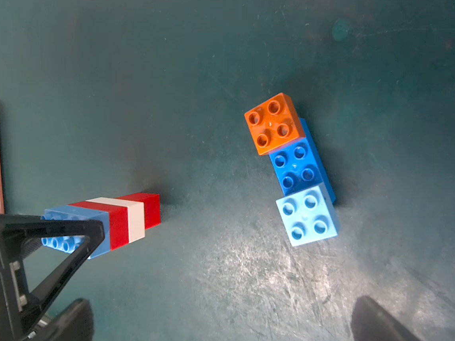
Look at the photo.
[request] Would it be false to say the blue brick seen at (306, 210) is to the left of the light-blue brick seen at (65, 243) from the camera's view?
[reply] yes
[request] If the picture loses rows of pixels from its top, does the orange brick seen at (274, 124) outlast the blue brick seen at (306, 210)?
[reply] no
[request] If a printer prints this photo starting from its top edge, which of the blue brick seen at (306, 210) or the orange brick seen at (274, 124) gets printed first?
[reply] the orange brick
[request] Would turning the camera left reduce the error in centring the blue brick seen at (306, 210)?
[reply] no
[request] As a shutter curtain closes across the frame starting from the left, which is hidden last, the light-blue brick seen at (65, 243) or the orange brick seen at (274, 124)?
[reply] the orange brick
